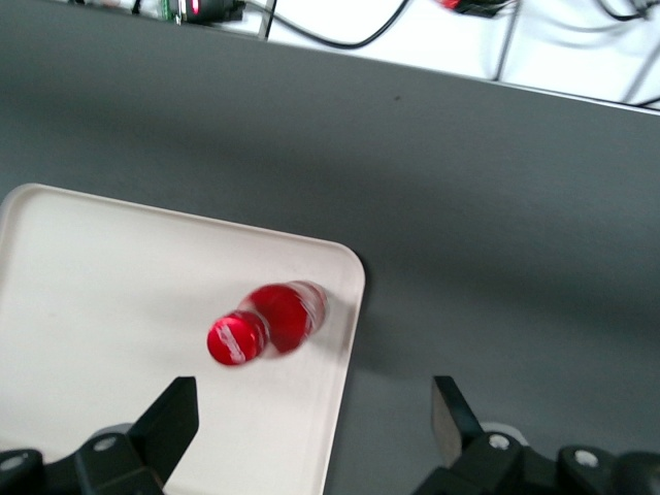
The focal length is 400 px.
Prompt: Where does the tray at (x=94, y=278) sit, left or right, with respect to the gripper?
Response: To grasp the tray at (x=94, y=278), the jaws have to slide left.

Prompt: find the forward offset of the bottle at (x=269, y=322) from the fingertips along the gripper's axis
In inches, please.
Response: Ignoring sideways offset, the bottle at (x=269, y=322) is ahead of the fingertips along the gripper's axis by 4.0 inches.

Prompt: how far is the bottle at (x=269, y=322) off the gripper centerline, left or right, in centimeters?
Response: The lateral move that lines the hand up with the bottle at (x=269, y=322) is 3.3 centimeters left.

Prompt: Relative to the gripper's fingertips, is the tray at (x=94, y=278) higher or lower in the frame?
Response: In the frame, the tray at (x=94, y=278) appears higher than the gripper's fingertips.

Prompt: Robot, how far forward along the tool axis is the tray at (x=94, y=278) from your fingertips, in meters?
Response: The tray at (x=94, y=278) lies ahead of the gripper tips, along the gripper axis, by 0.262 meters.

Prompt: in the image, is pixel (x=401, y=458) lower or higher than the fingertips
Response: In the image, pixel (x=401, y=458) appears lower than the fingertips.

